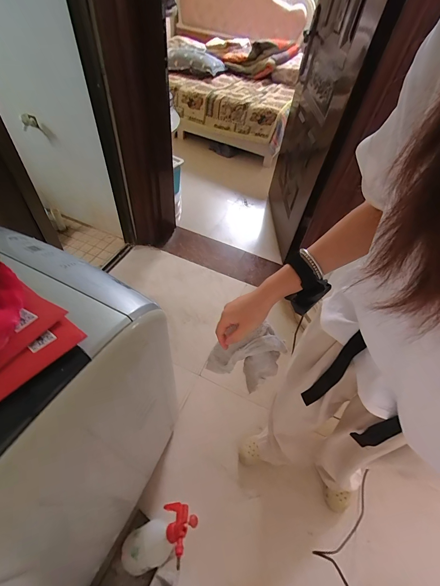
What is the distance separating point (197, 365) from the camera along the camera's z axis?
4.333 feet

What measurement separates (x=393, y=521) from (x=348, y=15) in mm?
2091

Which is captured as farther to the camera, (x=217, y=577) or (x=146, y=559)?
(x=217, y=577)

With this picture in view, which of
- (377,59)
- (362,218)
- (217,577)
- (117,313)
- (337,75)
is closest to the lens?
(362,218)

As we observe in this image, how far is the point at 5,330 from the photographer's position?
0.33 meters

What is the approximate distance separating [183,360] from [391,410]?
3.339ft

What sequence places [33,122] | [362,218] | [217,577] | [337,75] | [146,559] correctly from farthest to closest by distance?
1. [33,122]
2. [337,75]
3. [217,577]
4. [146,559]
5. [362,218]

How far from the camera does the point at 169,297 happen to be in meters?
1.55

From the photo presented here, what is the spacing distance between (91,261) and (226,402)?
1.25m

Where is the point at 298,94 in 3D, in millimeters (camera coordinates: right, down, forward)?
(583, -1472, 2008)

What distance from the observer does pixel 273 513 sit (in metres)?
1.04

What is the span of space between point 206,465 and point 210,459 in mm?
28

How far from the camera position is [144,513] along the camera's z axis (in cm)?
97.6

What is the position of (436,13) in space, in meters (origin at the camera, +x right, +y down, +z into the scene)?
(0.563, -0.726, 0.701)

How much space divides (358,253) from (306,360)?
30.8 cm

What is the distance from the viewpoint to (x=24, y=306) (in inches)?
14.65

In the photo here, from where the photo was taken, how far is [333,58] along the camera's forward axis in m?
1.27

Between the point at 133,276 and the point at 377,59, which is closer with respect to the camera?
the point at 377,59

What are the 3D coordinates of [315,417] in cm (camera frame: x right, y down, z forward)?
(26.5, 34.9, 75.5)

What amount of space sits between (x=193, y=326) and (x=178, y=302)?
174mm

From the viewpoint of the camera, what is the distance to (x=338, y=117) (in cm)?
138.2

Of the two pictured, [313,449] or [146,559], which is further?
[313,449]

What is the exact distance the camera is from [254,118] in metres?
2.49
